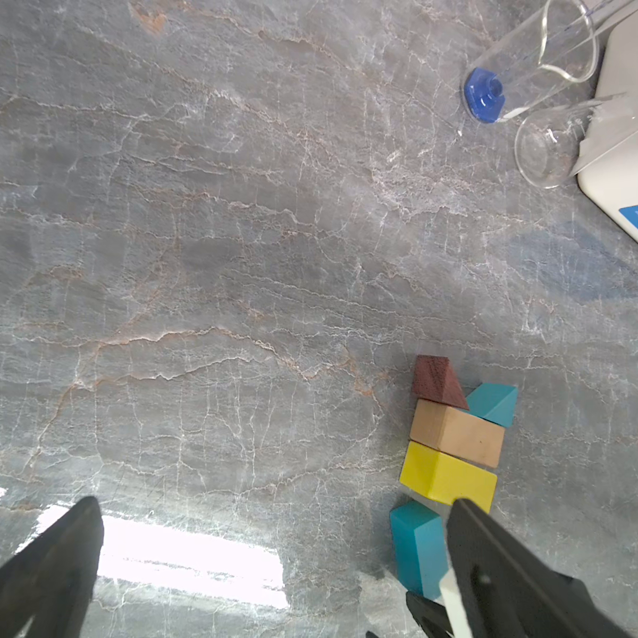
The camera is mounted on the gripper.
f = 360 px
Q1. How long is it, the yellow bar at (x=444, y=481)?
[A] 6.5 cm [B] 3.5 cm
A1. A

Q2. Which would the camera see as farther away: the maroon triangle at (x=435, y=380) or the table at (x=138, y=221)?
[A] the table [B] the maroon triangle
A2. B

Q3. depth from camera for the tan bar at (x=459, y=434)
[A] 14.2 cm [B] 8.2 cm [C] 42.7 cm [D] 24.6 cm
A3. D

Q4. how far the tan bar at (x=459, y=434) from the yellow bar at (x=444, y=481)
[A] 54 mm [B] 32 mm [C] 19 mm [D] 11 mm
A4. B

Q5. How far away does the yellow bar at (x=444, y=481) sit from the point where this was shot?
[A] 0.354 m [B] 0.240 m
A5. B

